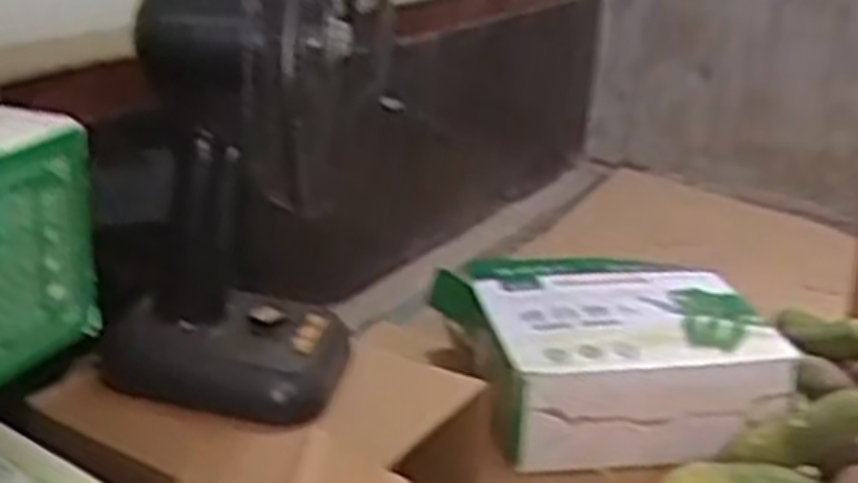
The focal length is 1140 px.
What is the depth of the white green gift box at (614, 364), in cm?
150.9
